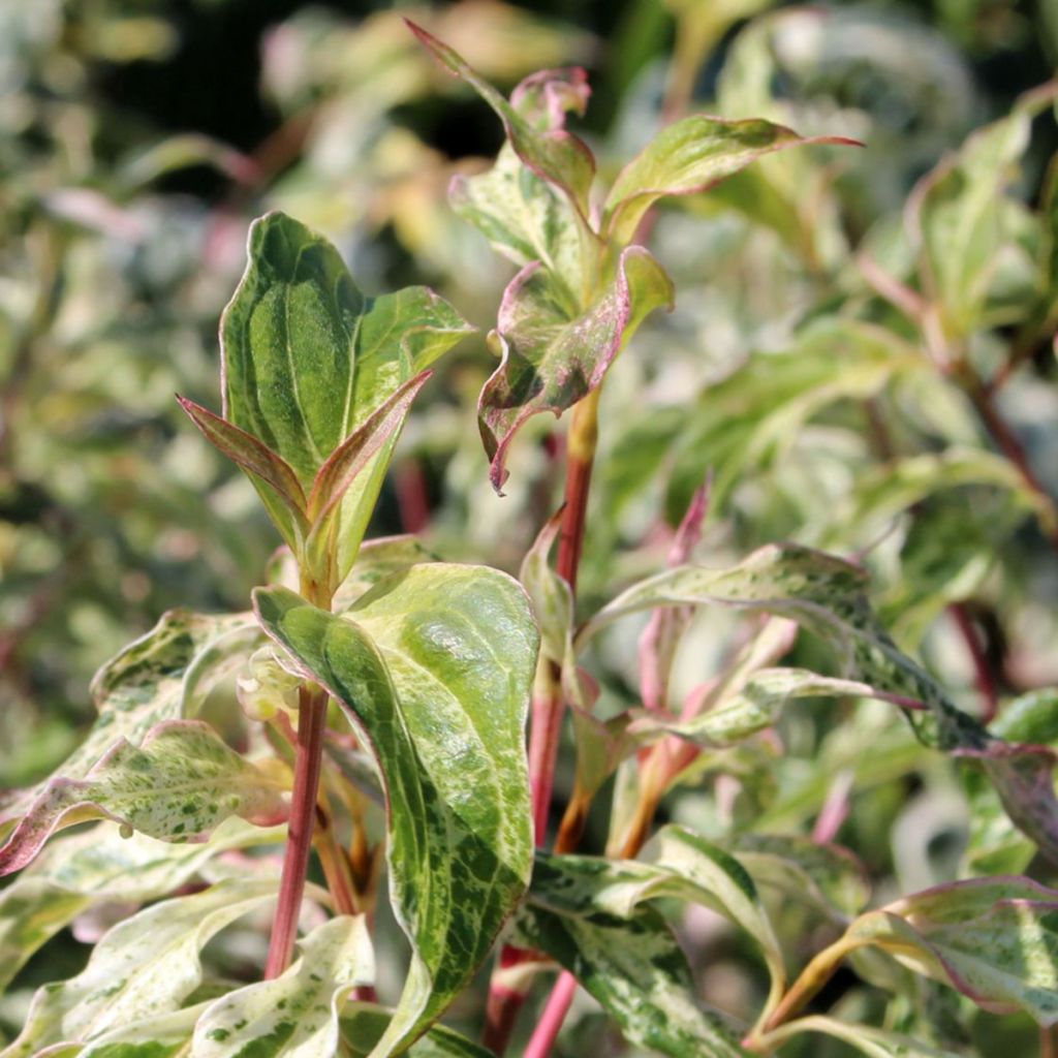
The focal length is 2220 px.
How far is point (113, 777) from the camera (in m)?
0.322
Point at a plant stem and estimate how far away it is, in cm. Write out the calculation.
Location: (299, 827)
Endpoints: (275, 976), (317, 687)
Span in pixels = √((317 − 275)² + (976 − 687)²) = 292 px
True span ≈ 4.4 cm
Distance from the camera = focal length × true span / span in pixels = 2220 × 4.4 / 292 = 33.5 cm
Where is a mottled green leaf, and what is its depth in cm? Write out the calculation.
Location: (322, 359)
Endpoints: (291, 219), (348, 568)
Span in pixels = √((348 − 291)² + (568 − 219)²) = 354 px
True span ≈ 5.5 cm
Distance from the camera = focal length × true span / span in pixels = 2220 × 5.5 / 354 = 34.5 cm
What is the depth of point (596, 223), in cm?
36.7
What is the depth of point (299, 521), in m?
0.333
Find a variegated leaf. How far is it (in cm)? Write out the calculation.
Location: (561, 346)
Endpoints: (480, 429), (648, 253)
Span in pixels = √((648 − 480)² + (429 − 253)²) = 243 px
True span ≈ 3.6 cm
Distance from the camera = focal length × true span / span in pixels = 2220 × 3.6 / 243 = 32.9 cm
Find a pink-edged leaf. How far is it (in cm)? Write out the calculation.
Location: (692, 163)
Endpoints: (605, 206), (852, 139)
Span in pixels = √((852 − 605)² + (206 − 139)²) = 256 px
True span ≈ 4.0 cm
Distance from the camera = focal length × true span / span in pixels = 2220 × 4.0 / 256 = 34.7 cm
